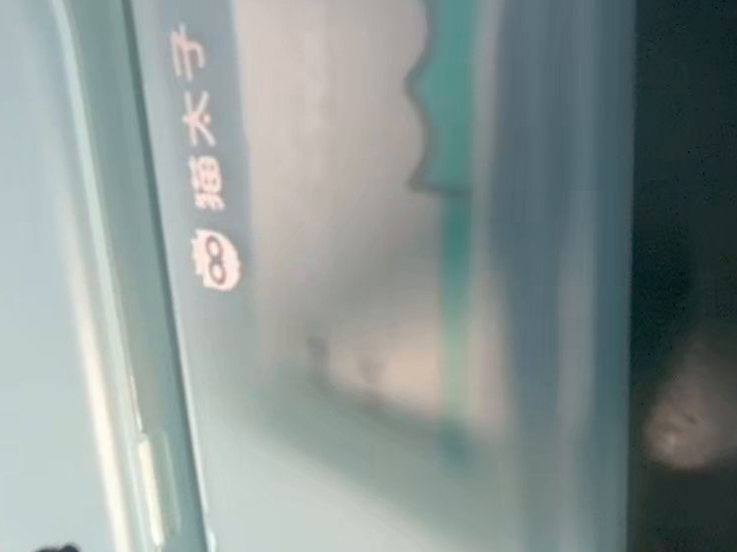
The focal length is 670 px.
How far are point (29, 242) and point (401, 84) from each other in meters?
0.099

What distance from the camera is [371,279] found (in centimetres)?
9.2

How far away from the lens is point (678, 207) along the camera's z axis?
89mm

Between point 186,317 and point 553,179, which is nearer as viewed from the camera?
point 553,179

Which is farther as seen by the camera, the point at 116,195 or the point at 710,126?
the point at 116,195

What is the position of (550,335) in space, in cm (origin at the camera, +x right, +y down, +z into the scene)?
(2.1, 0.6, 8.2)

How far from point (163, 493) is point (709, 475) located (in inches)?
4.24

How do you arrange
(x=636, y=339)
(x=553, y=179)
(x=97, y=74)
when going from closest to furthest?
(x=553, y=179)
(x=636, y=339)
(x=97, y=74)

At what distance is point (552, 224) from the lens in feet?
0.253

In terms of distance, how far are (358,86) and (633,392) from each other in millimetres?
57

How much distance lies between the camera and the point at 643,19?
0.084 m

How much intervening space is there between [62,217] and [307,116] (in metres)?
0.070

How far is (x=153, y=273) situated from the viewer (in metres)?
0.137

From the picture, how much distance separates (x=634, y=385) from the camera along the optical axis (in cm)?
10.0

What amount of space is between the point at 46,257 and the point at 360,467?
0.081 meters

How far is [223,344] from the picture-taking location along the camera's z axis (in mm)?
113

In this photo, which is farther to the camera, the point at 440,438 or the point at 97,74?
the point at 97,74

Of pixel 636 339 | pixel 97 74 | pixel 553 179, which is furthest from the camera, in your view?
pixel 97 74

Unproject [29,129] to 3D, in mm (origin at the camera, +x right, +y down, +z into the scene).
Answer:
(-69, -28, 130)

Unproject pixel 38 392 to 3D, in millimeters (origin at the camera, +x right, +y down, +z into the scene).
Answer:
(-78, 24, 156)

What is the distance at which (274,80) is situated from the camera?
0.295 ft

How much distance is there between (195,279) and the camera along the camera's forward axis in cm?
11.2
